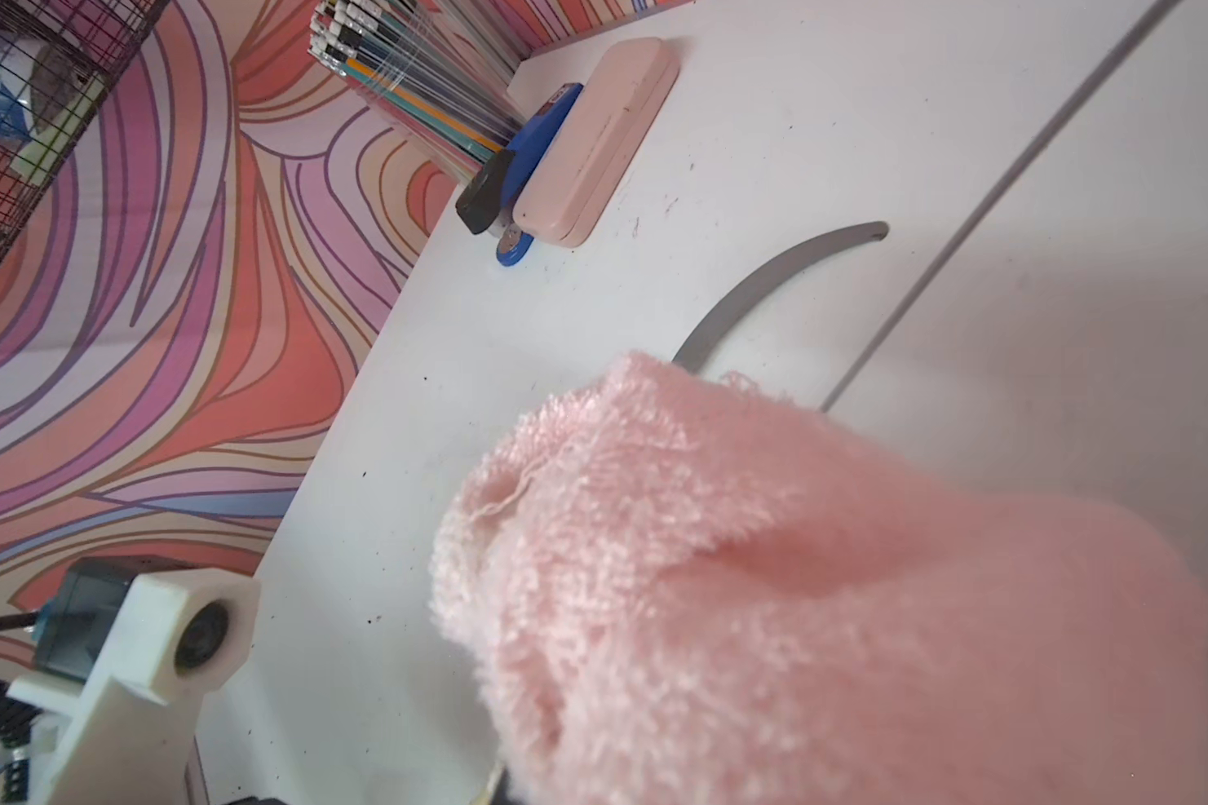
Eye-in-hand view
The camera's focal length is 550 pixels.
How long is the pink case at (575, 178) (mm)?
170 mm
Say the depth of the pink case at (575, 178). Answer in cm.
40.6 cm
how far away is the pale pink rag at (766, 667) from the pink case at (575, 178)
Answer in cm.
38.8 cm
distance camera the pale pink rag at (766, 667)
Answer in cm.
5.6 cm
